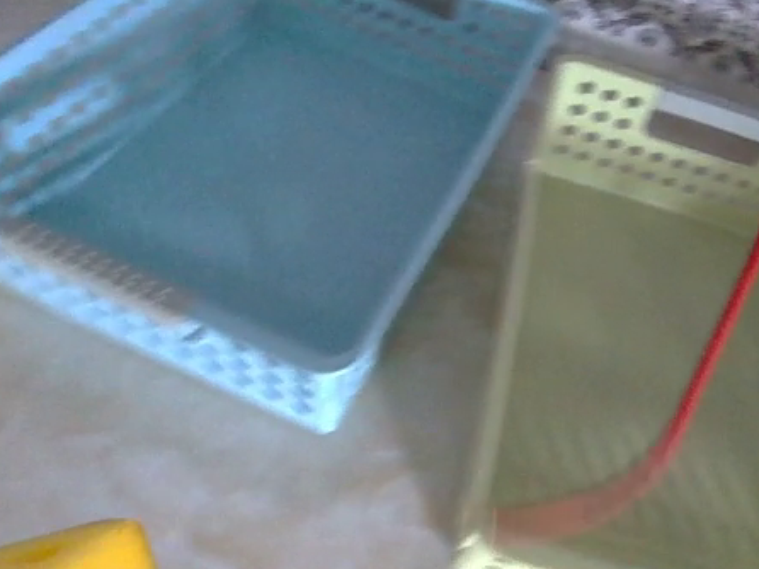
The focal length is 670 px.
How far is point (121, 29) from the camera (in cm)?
34.8
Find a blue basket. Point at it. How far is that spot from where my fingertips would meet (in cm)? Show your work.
Where the fingertips would meet: pixel (486, 560), depth ≈ 9.4 cm
Blue basket: pixel (222, 166), depth ≈ 38.8 cm
Forward = object depth − fingertip depth = 38.8 − 9.4 = 29.4 cm
Right of the fingertips ≈ -15.1 cm
Down from the fingertips ≈ -12.1 cm
Distance = √(forward² + right² + down²) = √(29.4² + (-15.1)² + (-12.1)²) = 35.2 cm
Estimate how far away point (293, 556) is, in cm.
28.2
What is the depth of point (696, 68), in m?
0.509
